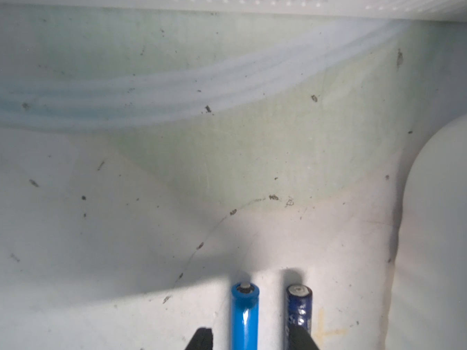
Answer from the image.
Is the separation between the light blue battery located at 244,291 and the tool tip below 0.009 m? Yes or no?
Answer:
no
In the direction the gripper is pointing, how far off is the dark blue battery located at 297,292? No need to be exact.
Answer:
2 cm
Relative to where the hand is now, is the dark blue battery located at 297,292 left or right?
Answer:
right
